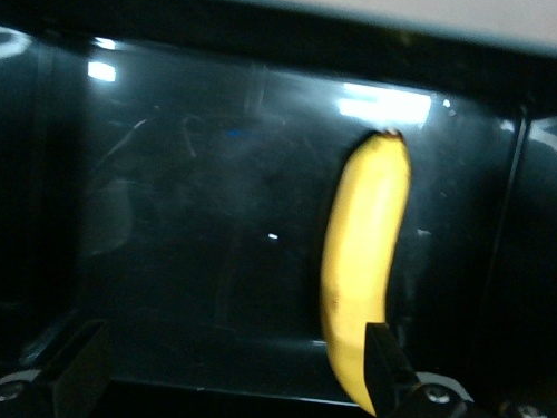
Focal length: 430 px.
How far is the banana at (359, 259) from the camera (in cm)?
25.5
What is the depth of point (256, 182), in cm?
27.2
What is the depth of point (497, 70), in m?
0.21
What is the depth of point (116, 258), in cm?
27.4
